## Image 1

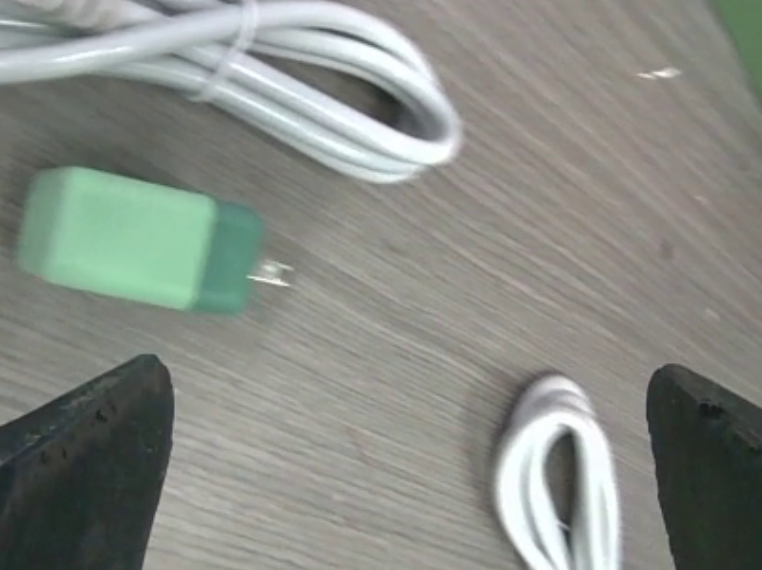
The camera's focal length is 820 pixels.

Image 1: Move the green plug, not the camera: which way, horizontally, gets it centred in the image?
right
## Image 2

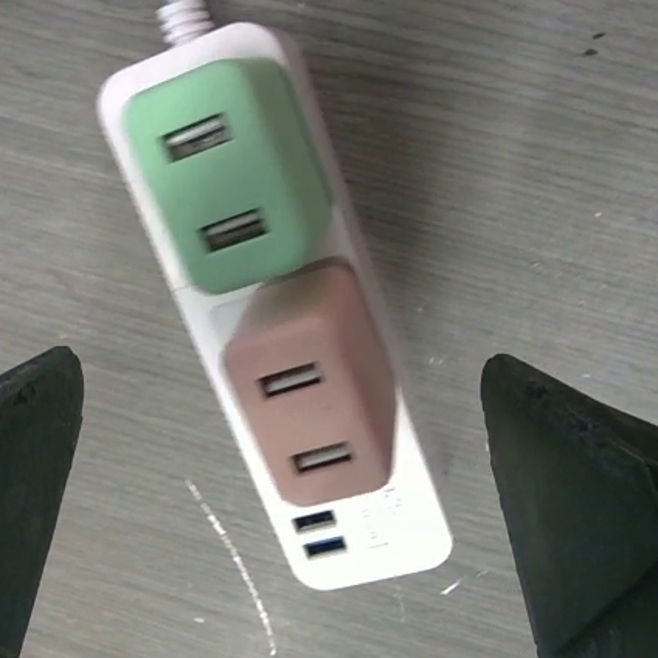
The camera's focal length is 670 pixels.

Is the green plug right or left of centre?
left
